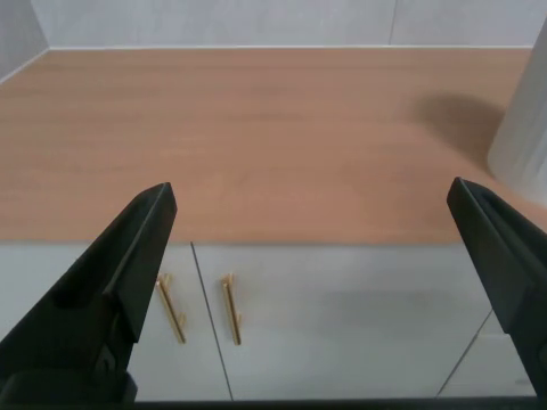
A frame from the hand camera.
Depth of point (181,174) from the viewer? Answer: About 46.9 cm.
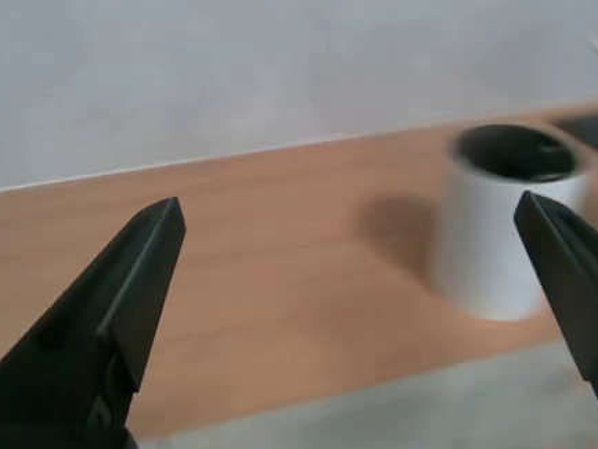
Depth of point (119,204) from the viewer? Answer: About 79.8 cm.
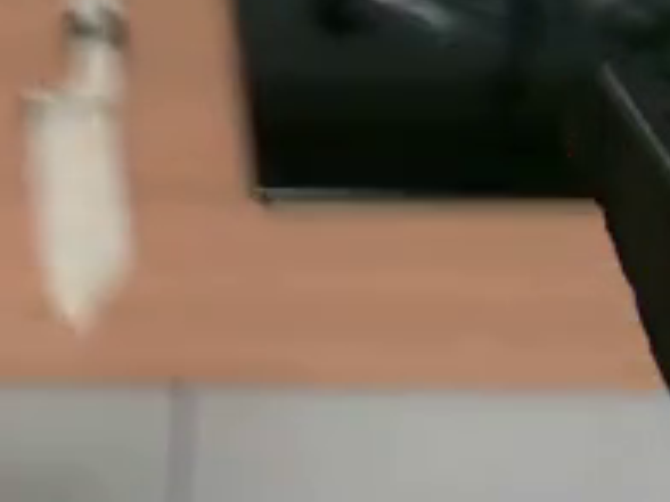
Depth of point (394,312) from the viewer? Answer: About 49.4 cm.
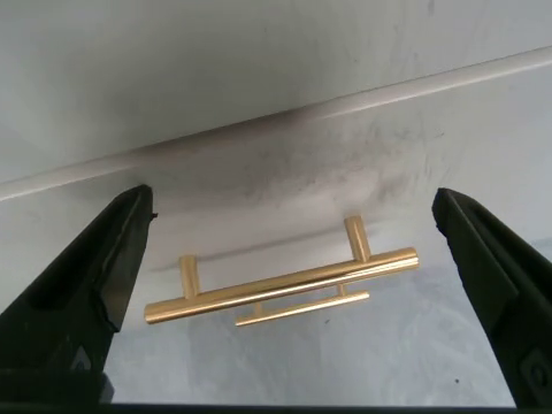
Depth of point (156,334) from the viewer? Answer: About 67.5 cm.
